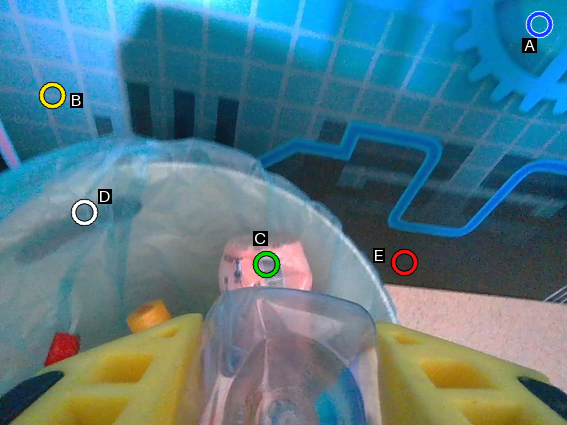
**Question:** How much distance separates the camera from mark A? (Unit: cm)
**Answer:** 28.7 centimetres

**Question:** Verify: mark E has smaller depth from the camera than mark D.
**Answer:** nope

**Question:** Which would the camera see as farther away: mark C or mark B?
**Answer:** mark B

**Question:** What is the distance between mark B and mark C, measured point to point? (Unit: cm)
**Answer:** 27.6 centimetres

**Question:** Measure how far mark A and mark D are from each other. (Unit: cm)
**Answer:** 39.0 centimetres

